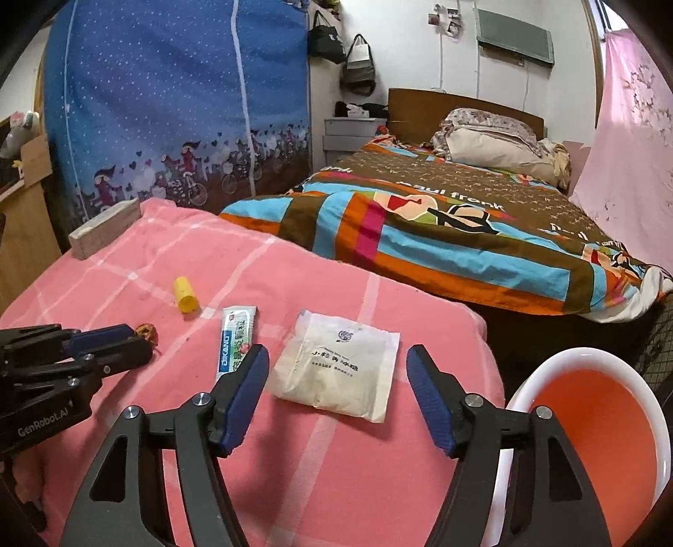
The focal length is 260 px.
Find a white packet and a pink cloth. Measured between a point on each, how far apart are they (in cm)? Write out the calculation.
White packet: at (337, 363), depth ≈ 12.8 cm
Pink cloth: at (311, 477), depth ≈ 8.9 cm
Offset across the image ≈ 4.5 cm
Depth offset = 12.8 − 8.9 = 3.9 cm
Straight-line distance = √(offset across the image² + depth offset²) = √(4.5² + 3.9²) = 6.0 cm
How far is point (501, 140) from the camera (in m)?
1.281
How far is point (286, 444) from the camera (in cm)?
10.1
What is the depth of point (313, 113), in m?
1.624
